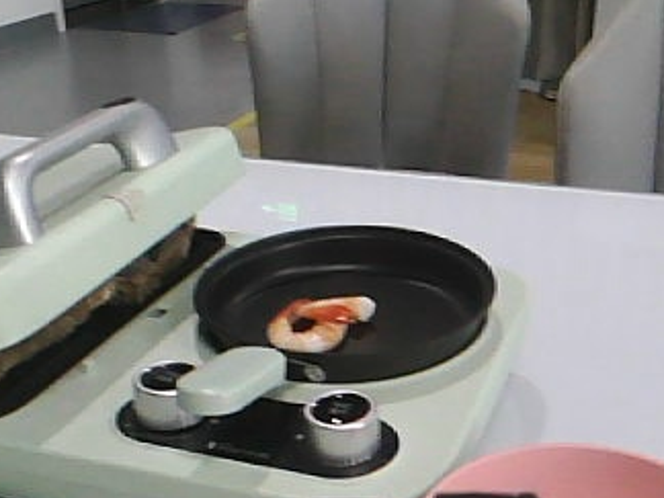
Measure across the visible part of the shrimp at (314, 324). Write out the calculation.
Real size ≈ 4.7 cm
Edges: (269, 326), (355, 323)
Size in the image = √((355 - 269)² + (326 - 323)²) = 86 px
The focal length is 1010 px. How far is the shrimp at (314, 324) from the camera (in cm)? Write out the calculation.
Distance from the camera = focal length × real size / size in the image = 1010 × 4.7 / 86 = 55.2 cm
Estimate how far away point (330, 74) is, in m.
1.803
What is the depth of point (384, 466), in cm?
42.9
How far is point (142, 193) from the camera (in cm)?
52.4
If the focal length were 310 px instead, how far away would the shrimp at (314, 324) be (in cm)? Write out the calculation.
Distance from the camera = focal length × real size / size in the image = 310 × 4.7 / 86 = 16.9 cm
